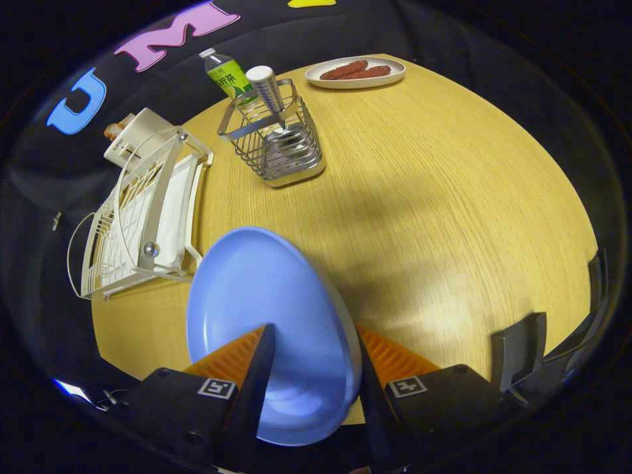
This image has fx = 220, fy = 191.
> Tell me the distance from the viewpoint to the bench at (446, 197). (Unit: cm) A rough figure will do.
The depth is 17 cm.
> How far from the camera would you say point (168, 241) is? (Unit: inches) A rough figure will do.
11 in, roughly.
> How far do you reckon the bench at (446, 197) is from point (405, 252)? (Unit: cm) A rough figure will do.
Close to 7 cm.
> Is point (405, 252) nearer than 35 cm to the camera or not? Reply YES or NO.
YES
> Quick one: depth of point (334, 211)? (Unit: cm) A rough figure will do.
About 20 cm.
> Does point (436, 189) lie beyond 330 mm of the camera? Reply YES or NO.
NO
